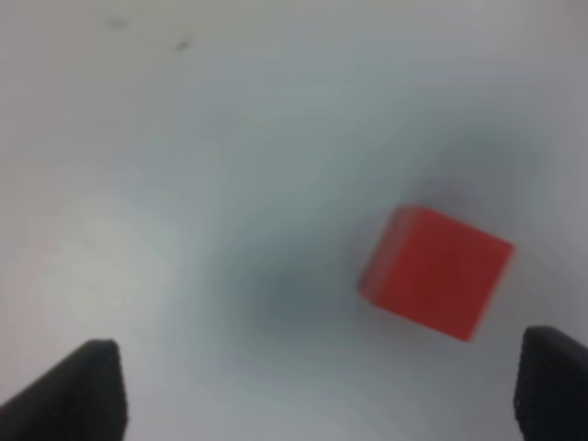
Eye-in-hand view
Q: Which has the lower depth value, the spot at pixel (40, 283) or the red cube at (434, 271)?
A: The red cube at (434, 271)
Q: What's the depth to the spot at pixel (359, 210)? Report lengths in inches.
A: 10.0 inches
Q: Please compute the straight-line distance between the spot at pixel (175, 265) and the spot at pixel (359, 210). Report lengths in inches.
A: 3.4 inches
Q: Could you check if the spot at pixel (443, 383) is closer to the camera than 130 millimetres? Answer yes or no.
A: No
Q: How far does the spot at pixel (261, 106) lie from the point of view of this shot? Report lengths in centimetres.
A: 24.9 centimetres
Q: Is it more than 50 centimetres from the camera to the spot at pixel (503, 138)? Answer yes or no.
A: No
